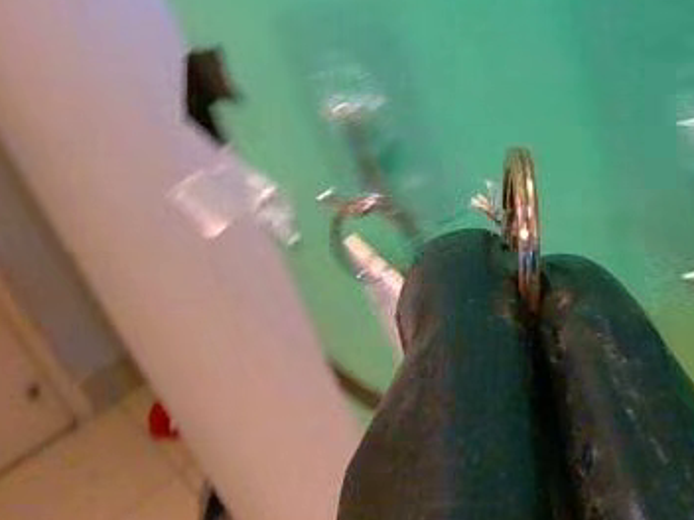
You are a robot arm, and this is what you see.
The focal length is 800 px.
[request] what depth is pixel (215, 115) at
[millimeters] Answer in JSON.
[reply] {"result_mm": 272}
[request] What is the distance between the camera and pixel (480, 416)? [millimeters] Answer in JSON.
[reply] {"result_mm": 64}
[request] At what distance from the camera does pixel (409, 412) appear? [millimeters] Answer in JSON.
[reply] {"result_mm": 67}
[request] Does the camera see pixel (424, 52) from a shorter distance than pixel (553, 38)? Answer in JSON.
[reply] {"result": false}
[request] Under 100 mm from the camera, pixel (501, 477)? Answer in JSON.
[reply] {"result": true}
